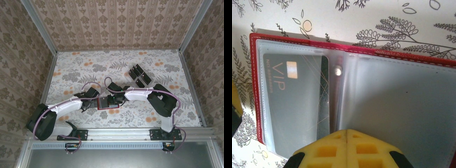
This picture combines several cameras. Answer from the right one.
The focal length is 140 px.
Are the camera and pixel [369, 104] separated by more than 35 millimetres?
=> Yes
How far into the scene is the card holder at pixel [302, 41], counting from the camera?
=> 9.4 centimetres
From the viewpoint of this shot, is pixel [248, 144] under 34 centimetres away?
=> Yes
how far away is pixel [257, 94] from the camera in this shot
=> 12.6 centimetres
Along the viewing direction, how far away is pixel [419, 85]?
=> 7.0 centimetres
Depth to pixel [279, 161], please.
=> 14.0 centimetres
